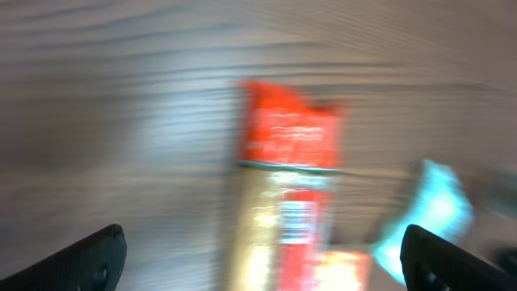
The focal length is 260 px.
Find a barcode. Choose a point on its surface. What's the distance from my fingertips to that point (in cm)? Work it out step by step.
Where the fingertips would meet: pixel (256, 239), depth ~ 9.5 cm
Barcode: pixel (299, 210), depth ~ 20.1 cm
Forward = object depth - fingertip depth = 20.1 - 9.5 = 10.6 cm
Right of the fingertips ~ 3.1 cm
Down from the fingertips ~ 1.5 cm
Distance = sqrt(forward**2 + right**2 + down**2) = sqrt(10.6**2 + 3.1**2 + 1.5**2) = 11.1 cm
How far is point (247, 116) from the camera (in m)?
0.215
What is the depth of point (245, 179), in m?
0.209
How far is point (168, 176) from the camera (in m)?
0.198
